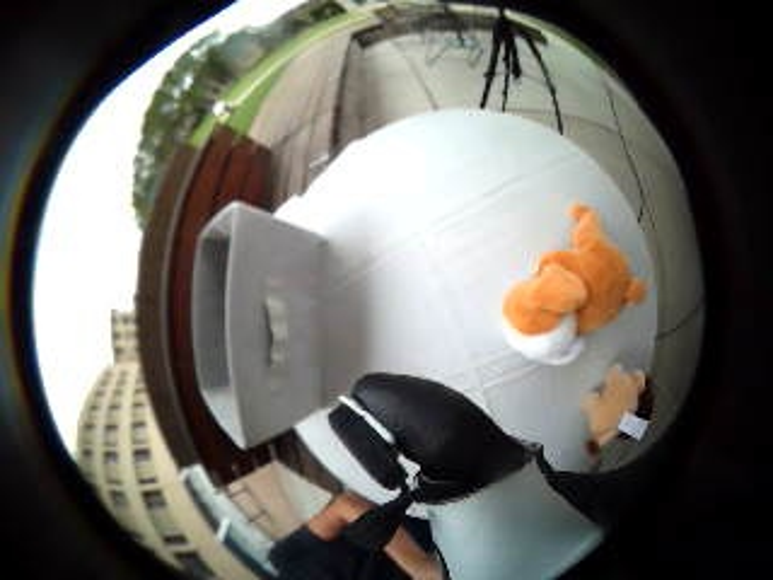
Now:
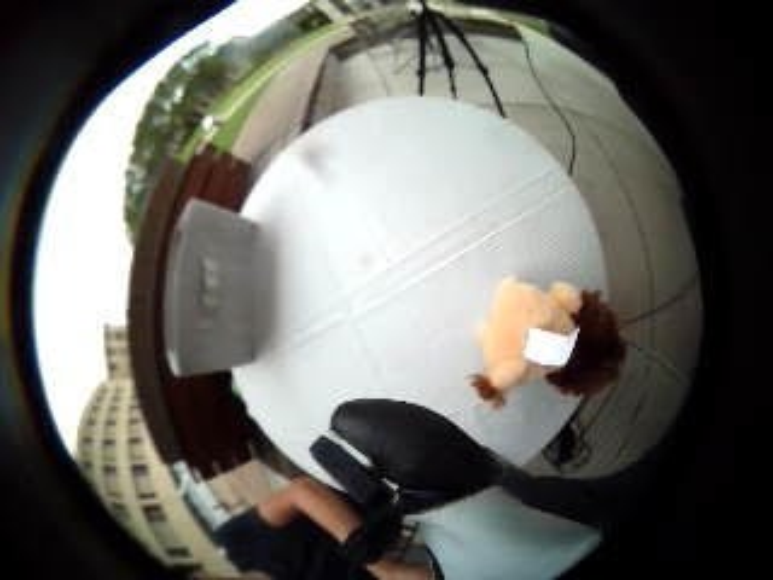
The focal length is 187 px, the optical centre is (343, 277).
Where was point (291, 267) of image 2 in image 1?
[400, 321]
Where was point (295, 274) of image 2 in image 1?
[408, 332]
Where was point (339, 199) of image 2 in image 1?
[476, 252]
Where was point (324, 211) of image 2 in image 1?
[455, 262]
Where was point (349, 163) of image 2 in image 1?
[485, 205]
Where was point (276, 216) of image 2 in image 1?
[368, 246]
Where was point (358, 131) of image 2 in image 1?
[489, 163]
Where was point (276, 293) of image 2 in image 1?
[373, 348]
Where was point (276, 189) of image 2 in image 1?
[362, 206]
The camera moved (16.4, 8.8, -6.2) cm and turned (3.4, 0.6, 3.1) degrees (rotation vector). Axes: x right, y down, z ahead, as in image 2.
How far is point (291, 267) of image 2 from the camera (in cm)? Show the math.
Match in image 1: (400, 321)
Lens distortion: small
Corrected for the turn = (400, 321) rotated by (-3.4, -0.6, -3.1) degrees = (401, 330)
Shift in x = 401 - 291 = 110 px
Pixels from centre = 401 - 343 = 58 px
Depth = (focal length × move right - pixels from centre × move ahead) / shift = (187 × 16.4 - 58 × (-6.2)) / 110 = (3066.8 - (-359.6)) / 110 = 3426.4 / 110 = 31.1 cm
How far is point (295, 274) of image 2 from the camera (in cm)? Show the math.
Match in image 1: (408, 332)
Lens distortion: small
Corrected for the turn = (408, 332) rotated by (-3.4, -0.6, -3.1) degrees = (410, 340)
Shift in x = 410 - 295 = 115 px
Pixels from centre = 410 - 343 = 67 px
Depth = (focal length × move right - pixels from centre × move ahead) / shift = (187 × 16.4 - 67 × (-6.2)) / 115 = (3066.8 - (-415.4)) / 115 = 3482.2 / 115 = 30.3 cm
